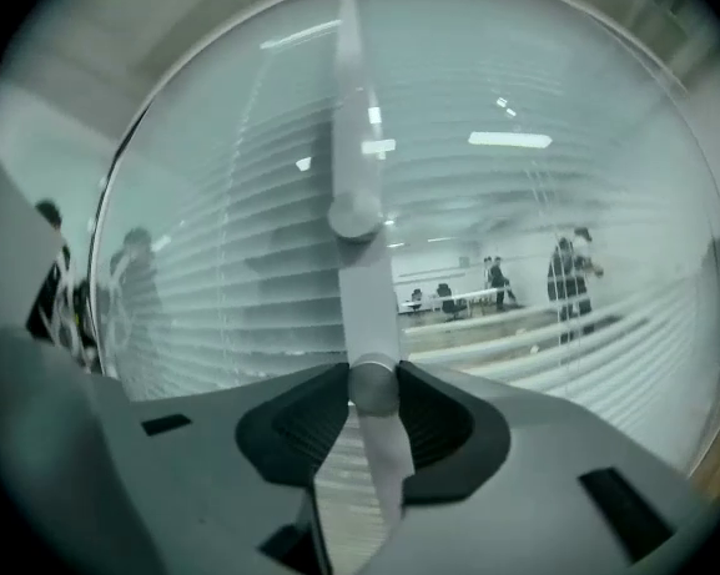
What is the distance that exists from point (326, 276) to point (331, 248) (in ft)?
0.08

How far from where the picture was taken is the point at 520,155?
4.80 inches

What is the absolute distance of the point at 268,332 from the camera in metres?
0.18

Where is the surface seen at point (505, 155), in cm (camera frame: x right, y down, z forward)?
(13.9, -12.6, 12.6)

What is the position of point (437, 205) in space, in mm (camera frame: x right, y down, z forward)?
(64, -68, 139)

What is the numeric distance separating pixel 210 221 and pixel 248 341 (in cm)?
16.8

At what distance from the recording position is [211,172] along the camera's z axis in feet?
0.71

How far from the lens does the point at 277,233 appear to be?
18.4 centimetres

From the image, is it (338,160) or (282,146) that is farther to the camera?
(282,146)

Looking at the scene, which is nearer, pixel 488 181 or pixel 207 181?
pixel 488 181

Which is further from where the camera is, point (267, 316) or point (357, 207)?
point (267, 316)

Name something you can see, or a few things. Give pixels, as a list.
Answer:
- small round knob (373, 386)

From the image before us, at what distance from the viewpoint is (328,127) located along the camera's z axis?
17.1 cm

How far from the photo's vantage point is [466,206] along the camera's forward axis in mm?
136

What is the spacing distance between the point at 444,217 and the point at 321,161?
13.9 cm

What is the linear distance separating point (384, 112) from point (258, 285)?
8.86 inches

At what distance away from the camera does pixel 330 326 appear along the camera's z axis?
0.551ft

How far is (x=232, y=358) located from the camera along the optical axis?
19.4 cm
